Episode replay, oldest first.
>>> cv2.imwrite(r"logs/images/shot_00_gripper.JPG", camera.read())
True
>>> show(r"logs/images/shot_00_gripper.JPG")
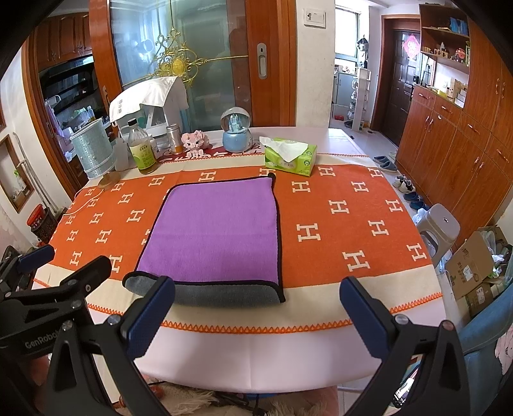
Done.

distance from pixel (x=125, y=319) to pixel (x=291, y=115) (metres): 0.893
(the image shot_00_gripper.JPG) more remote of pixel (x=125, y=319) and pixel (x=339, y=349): pixel (x=339, y=349)
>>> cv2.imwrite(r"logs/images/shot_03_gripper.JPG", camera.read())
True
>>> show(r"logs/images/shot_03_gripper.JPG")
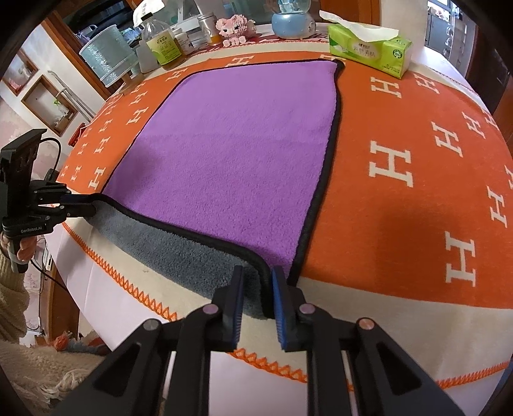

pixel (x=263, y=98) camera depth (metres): 0.211
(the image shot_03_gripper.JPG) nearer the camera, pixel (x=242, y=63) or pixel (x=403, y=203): pixel (x=403, y=203)
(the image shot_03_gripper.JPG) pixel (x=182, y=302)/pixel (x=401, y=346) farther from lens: pixel (x=182, y=302)
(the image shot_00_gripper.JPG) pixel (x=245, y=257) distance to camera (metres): 0.363
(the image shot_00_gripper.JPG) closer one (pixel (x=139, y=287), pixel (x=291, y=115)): pixel (x=139, y=287)
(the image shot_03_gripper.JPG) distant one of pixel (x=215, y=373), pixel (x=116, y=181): pixel (x=116, y=181)
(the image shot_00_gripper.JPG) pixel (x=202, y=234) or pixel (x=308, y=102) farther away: pixel (x=308, y=102)
